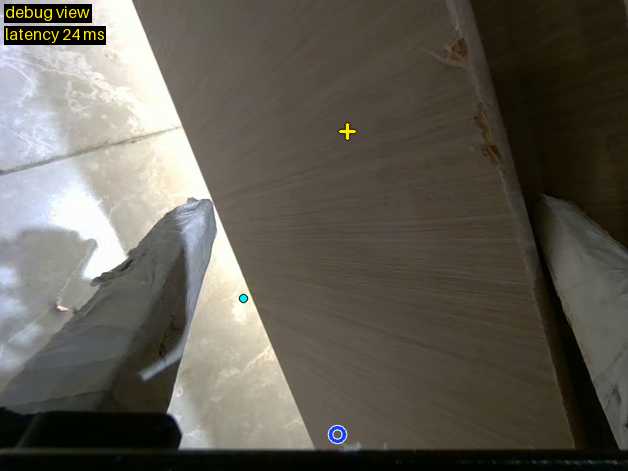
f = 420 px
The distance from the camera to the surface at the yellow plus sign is 13.9cm.
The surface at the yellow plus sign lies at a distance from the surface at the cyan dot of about 41.9cm.
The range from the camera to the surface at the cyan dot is 53.1cm.
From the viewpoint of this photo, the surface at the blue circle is 25.2cm away.
